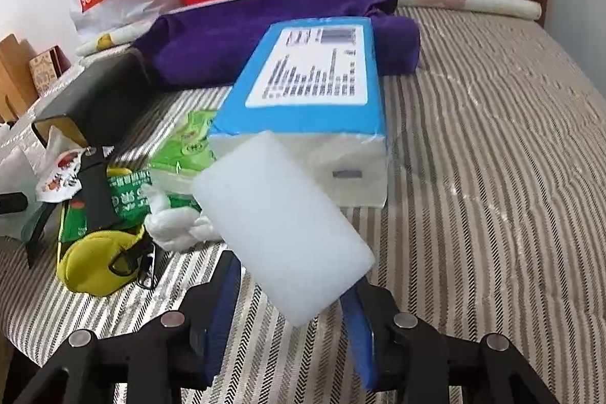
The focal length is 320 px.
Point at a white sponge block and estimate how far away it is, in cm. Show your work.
Pixel: (278, 221)
Edge pixels: (227, 155), (338, 298)
Size in the image = √((338 − 227)² + (298 − 155)²) = 181 px
Actual size ≈ 5.6 cm
Depth = focal length × actual size ÷ size in the image = 320 × 5.6 ÷ 181 = 9.9 cm
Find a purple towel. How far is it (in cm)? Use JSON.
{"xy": [207, 54], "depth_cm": 28.7}
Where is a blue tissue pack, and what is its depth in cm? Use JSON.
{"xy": [309, 82], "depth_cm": 16.8}
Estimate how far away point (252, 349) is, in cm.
13.6
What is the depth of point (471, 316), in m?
0.124
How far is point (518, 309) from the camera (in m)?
0.119
